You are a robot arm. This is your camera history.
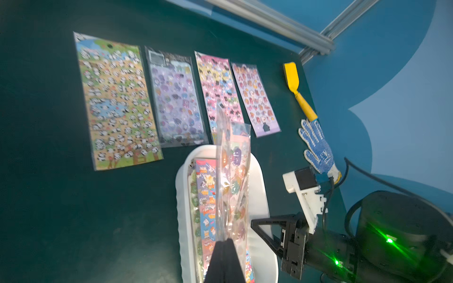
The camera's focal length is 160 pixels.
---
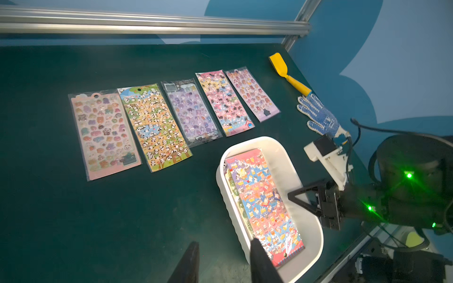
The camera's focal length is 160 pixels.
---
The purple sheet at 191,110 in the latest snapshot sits 42.5 centimetres from the camera.
